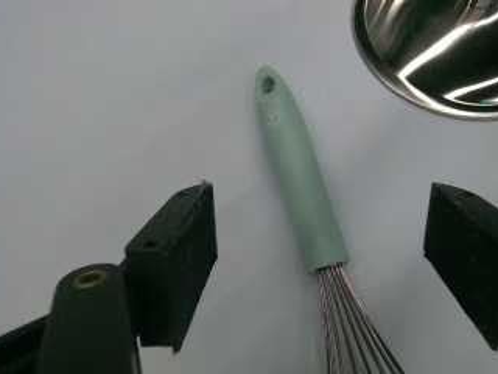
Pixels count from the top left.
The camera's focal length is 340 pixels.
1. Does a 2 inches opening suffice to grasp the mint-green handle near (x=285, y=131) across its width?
Yep.
